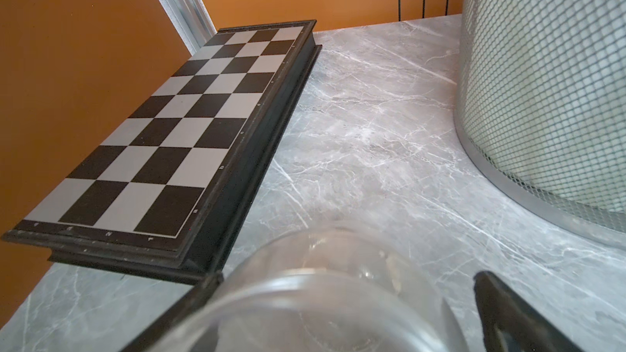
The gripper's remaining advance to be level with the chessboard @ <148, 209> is 8.2 cm.
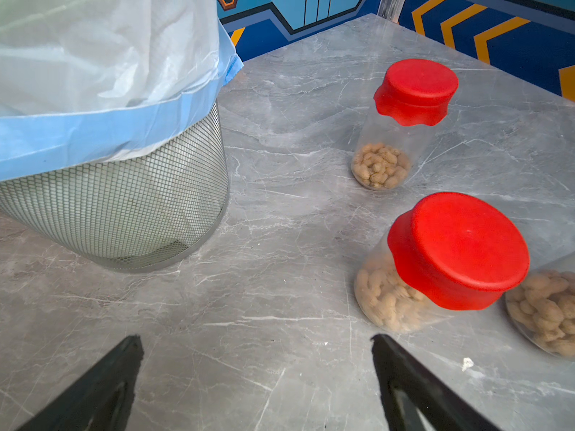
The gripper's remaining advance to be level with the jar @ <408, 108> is 19.2 cm.
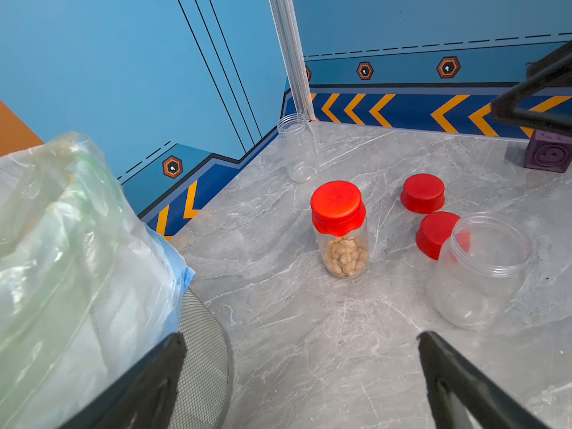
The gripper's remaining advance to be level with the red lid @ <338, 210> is 19.8 cm.
